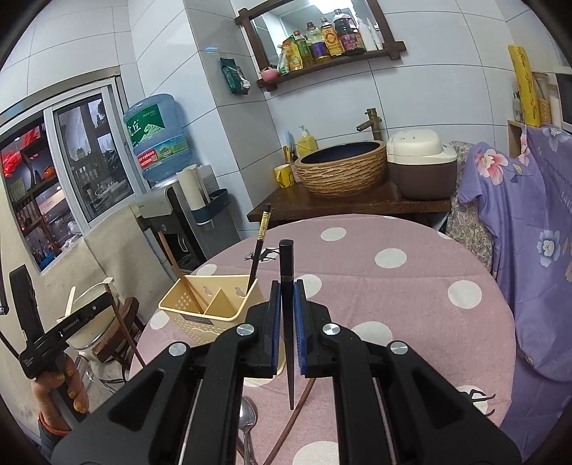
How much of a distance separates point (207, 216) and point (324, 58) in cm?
88.3

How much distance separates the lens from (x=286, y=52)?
806 mm

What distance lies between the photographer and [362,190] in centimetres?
74.8

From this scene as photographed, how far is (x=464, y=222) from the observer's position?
53.3cm

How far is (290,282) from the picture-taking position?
0.12m

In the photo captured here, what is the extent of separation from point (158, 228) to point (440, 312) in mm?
1107

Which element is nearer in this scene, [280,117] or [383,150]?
[383,150]

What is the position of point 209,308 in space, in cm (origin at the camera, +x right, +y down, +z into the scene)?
(-10.3, 10.4, 27.0)

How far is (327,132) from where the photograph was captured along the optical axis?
104.6 centimetres

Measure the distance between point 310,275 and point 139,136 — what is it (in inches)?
34.42

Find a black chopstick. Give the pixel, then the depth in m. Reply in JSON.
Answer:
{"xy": [286, 307], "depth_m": 0.118}

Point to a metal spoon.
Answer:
(248, 422)

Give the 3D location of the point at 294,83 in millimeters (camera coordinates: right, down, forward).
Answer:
(41, -771, 961)

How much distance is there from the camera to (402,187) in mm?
602

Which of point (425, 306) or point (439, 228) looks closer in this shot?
point (425, 306)

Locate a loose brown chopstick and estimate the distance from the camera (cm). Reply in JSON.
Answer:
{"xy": [296, 414], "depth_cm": 21.5}

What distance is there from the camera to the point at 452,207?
1.784ft

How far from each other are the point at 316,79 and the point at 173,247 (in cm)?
113.5

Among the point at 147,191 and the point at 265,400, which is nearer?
the point at 265,400

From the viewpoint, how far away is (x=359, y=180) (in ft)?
2.34
